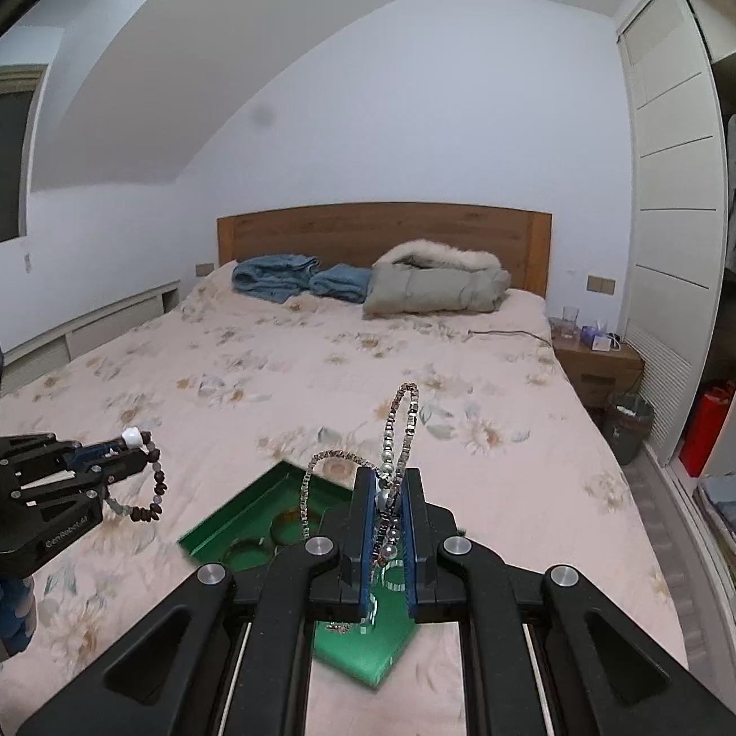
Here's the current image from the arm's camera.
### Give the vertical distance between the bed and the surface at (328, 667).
It's 0.000 meters up.

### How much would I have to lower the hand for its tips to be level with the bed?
The tips are 0.274 meters up.

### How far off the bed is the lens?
The camera is at 0.364 meters.

